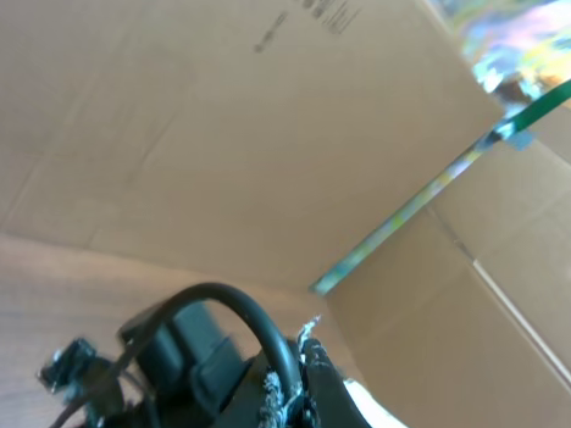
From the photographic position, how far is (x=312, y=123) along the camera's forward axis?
0.778 metres

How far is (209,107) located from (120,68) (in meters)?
0.150

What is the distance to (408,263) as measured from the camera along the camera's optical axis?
110.0 cm

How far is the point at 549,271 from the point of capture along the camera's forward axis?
845 mm

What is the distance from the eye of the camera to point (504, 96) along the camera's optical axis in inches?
39.10

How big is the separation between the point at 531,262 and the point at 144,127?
85.7 cm

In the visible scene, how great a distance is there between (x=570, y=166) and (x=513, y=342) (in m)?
0.417

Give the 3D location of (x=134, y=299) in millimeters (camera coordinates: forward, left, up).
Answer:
(787, 296, -168)

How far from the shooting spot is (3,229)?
0.705 m

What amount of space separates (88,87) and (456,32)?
1.051 meters

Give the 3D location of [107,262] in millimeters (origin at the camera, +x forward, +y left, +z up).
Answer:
(808, 357, -98)

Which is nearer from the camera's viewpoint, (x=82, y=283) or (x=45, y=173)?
(x=45, y=173)

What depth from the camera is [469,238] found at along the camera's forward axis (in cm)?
99.2

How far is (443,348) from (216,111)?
2.533 ft

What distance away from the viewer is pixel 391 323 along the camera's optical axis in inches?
42.80

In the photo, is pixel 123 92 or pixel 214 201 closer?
pixel 123 92

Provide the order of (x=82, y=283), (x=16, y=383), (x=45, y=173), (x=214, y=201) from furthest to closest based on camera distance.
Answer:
(x=214, y=201), (x=82, y=283), (x=45, y=173), (x=16, y=383)

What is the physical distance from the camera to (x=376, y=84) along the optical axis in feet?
2.476

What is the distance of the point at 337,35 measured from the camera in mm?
659

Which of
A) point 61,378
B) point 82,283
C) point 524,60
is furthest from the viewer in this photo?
point 524,60

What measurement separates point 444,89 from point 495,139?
28.7 cm

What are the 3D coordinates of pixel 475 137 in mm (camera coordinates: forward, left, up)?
(972, -475, 192)

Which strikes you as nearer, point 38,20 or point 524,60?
point 38,20
